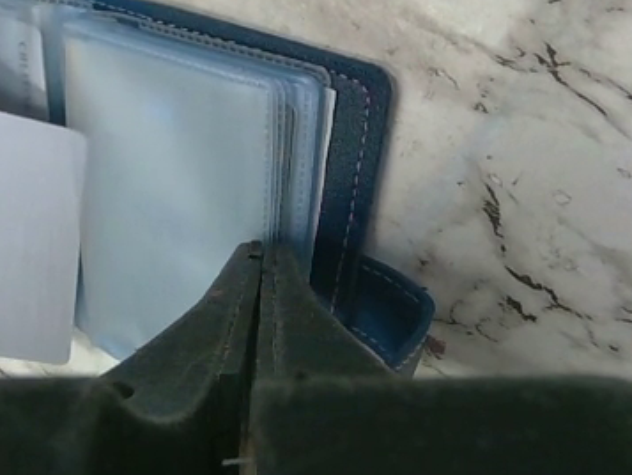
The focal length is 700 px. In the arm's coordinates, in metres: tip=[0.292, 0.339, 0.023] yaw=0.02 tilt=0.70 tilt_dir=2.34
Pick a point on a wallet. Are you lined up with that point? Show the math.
Wallet: at (232, 133)
Spot straight below the gripper: (293, 237)
Error right in the image ≈ -0.007 m
Error up in the image ≈ 0.027 m
Image right, in the arm's axes = (cos(yaw), sin(yaw)) = (cos(0.02), sin(0.02)) = (1.000, 0.020)
Image up, in the arm's axes = (-sin(yaw), cos(yaw)) = (-0.020, 1.000)
Move = error right * image right + error up * image up = -0.007 * (1.000, 0.020) + 0.027 * (-0.020, 1.000) = (-0.008, 0.027) m
Target = tip + move = (0.292, 0.339) + (-0.008, 0.027) = (0.284, 0.366) m
Length of the move = sqrt((-0.008)^2 + 0.027^2) = 0.028 m
Lined up (within 0.02 m)? 0.028 >= 0.02, so no
